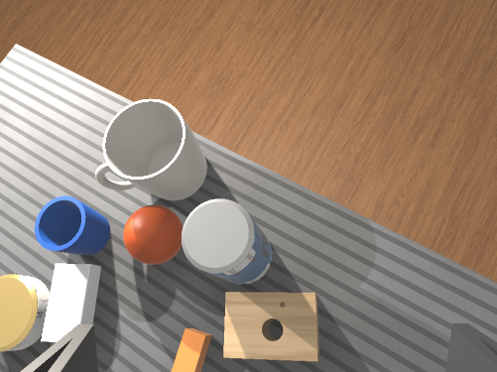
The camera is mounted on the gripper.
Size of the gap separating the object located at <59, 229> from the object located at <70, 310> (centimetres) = 1.1
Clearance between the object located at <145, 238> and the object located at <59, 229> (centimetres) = 3.7
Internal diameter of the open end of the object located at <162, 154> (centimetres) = 8.6
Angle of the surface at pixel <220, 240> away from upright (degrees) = 90
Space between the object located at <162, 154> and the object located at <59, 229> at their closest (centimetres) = 3.0
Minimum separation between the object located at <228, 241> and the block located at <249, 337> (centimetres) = 1.1
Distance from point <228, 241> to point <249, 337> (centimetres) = 11.1
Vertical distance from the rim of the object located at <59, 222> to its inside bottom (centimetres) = 5.7
